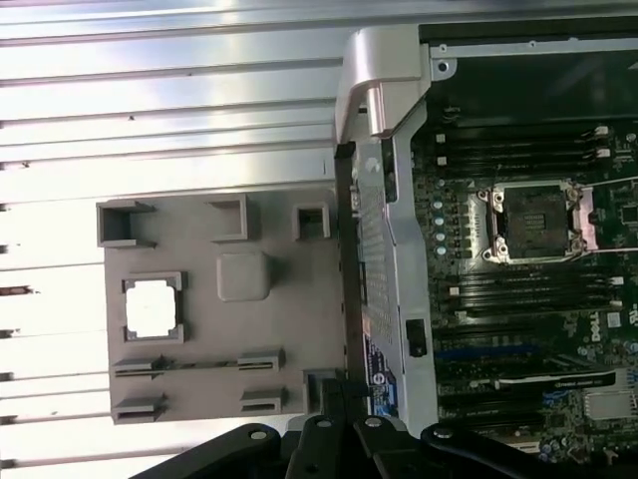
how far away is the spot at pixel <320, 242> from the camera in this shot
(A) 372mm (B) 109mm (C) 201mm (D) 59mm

(A)

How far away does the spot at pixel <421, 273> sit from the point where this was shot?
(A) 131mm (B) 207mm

(B)

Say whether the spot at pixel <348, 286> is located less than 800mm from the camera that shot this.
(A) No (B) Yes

(B)

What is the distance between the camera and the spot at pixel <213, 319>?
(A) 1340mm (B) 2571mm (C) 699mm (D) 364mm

(D)

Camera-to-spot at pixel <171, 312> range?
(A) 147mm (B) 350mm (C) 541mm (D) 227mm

(B)

